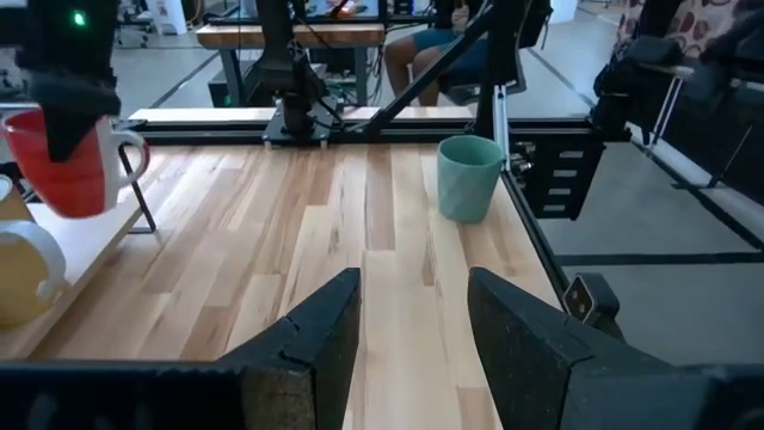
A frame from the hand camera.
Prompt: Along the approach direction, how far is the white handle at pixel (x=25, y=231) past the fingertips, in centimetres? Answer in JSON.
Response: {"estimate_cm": 18.9}

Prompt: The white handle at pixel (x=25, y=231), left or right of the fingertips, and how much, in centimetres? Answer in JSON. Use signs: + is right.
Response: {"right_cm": -30.1}

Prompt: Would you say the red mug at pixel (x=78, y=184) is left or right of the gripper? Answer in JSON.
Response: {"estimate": "left"}

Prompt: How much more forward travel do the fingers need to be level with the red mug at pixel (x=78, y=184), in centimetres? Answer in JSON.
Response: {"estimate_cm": 28.5}

